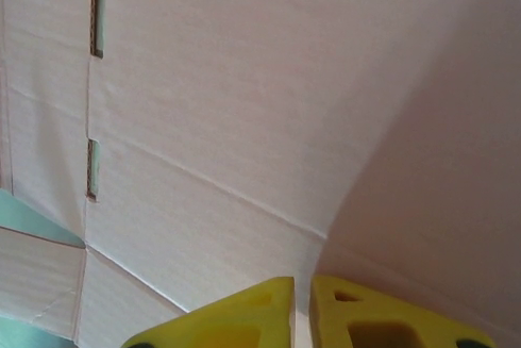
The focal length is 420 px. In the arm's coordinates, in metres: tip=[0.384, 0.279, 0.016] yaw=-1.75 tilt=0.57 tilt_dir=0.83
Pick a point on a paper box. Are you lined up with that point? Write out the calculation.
Paper box: pixel (373, 84)
Where the gripper would land: (311, 292)
Gap right in the image ≈ 0.015 m
Gap up in the image ≈ 0.047 m
Image right, in the arm's axes = (cos(yaw), sin(yaw)) = (cos(-1.75), sin(-1.75)) = (-0.178, -0.984)
Image up, in the arm's axes = (-sin(yaw), cos(yaw)) = (0.984, -0.178)
Move = gap right × image right + gap up × image up = 0.015 × (-0.178, -0.984) + 0.047 × (0.984, -0.178) = (0.044, -0.023) m
New position = tip + move = (0.384, 0.279) + (0.044, -0.023) = (0.428, 0.256) m
Distance to move = √(0.044² + (-0.023)²) = 0.050 m
Lined up (within 0.02 m)? 0.050 ≥ 0.02, so no
